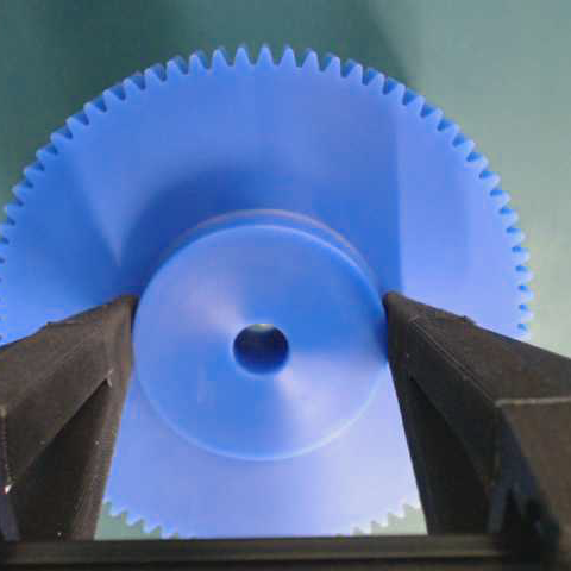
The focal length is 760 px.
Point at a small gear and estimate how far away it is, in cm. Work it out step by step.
Location: (257, 345)
Opposite edges: (128, 79), (411, 504)
Span in pixels = sqrt((411 - 128)**2 + (504 - 79)**2) = 511 px
True span ~ 11.9 cm
Depth = focal length * true span / span in pixels = 760 * 11.9 / 511 = 17.7 cm
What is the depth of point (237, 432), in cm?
17.0
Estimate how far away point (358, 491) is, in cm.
18.3
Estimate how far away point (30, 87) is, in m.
0.22
